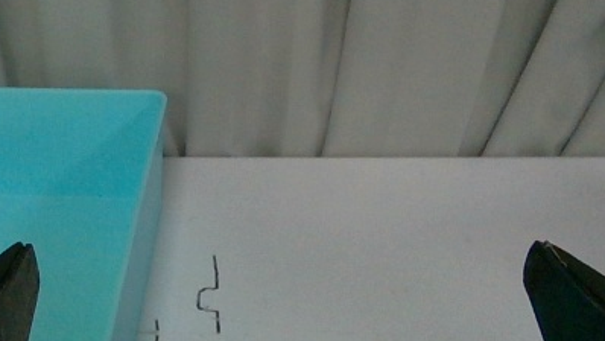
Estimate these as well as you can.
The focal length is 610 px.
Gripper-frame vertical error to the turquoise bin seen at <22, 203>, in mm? Down 243mm.
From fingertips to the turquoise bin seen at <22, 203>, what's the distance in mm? 441mm.
